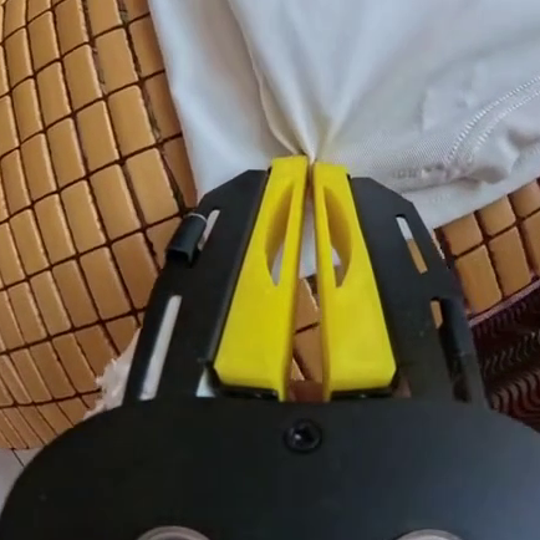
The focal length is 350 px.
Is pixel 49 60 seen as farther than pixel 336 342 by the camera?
Yes

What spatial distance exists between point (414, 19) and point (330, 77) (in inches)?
2.40

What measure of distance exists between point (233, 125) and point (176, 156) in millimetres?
36

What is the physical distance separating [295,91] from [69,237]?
154 mm

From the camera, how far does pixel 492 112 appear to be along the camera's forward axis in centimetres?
14.8

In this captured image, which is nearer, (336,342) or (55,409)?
(336,342)

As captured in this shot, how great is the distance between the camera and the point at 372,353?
0.230ft

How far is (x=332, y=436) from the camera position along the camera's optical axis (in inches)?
2.19

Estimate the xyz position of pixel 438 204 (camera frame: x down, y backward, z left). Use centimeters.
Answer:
(-3.0, -16.6, -8.7)

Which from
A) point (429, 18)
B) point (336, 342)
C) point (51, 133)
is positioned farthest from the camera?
point (51, 133)

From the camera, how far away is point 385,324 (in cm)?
7.4

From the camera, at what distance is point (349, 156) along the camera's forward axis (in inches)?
6.69

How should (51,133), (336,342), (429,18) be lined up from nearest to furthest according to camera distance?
(336,342), (429,18), (51,133)

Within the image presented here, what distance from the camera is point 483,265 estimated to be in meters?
0.174

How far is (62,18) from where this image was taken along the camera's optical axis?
0.166 meters

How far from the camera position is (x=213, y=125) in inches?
6.63

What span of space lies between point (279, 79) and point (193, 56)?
5.1cm

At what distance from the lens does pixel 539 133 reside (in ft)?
0.477

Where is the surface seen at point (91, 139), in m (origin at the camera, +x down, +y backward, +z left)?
(-0.067, -0.179, 0.105)

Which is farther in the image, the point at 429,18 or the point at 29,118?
the point at 29,118

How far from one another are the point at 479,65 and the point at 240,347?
0.189 m

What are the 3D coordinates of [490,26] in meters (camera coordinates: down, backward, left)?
(-0.131, -0.138, -0.126)

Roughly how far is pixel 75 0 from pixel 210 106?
128 mm
